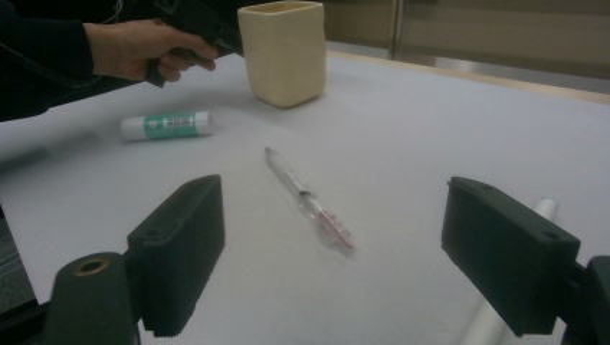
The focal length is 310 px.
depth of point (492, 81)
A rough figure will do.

Looking through the camera, point (492, 81) is about 18 inches away.

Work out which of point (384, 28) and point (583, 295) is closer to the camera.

In the depth comparison of point (384, 28) and point (583, 295), the closer one is point (583, 295).

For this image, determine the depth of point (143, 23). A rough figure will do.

In this image, the depth of point (143, 23) is roughly 14 inches.

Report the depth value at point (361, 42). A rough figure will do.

Point (361, 42) is at a depth of 71 inches.

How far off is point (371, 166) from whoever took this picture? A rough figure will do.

Point (371, 166) is at a depth of 11 inches.

